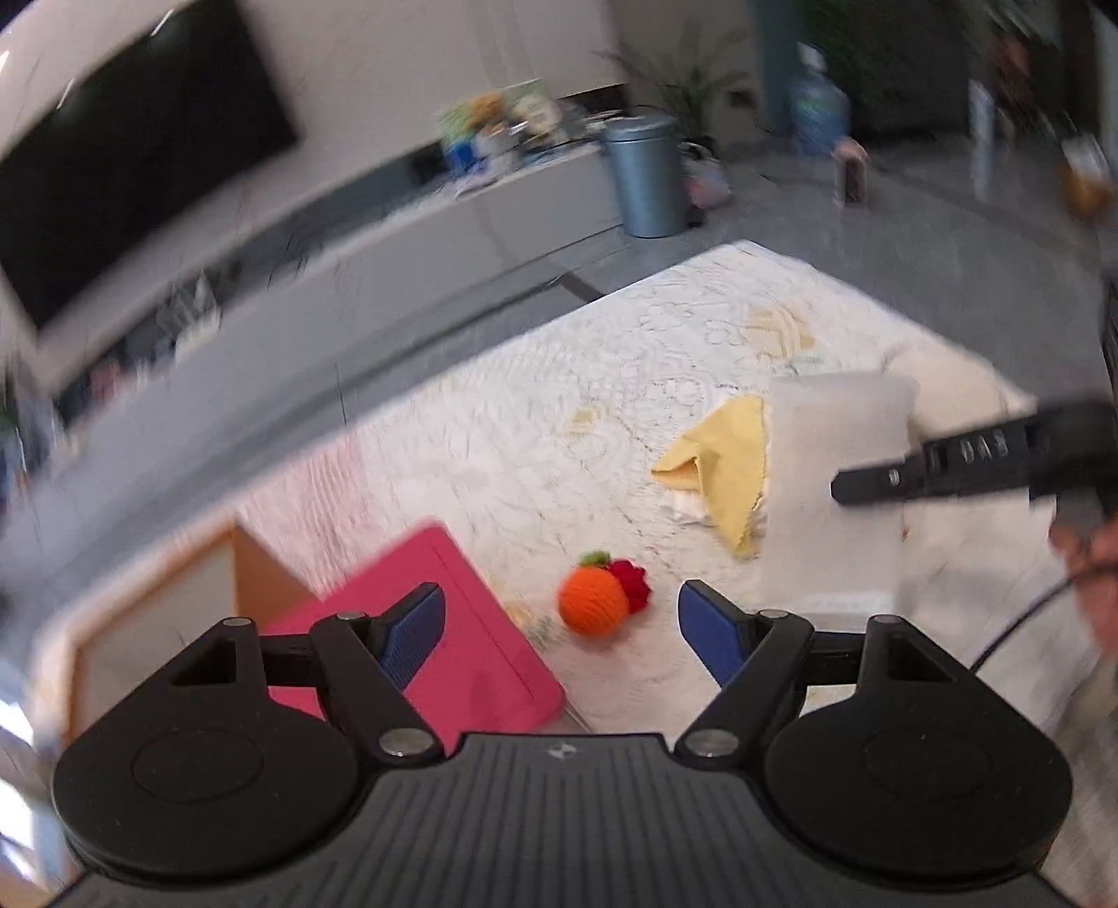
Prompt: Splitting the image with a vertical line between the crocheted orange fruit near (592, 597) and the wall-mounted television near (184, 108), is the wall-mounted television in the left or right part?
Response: left

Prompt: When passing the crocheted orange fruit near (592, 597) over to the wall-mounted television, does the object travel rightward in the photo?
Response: no

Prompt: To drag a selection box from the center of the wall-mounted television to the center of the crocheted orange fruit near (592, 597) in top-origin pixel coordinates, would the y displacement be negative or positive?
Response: positive

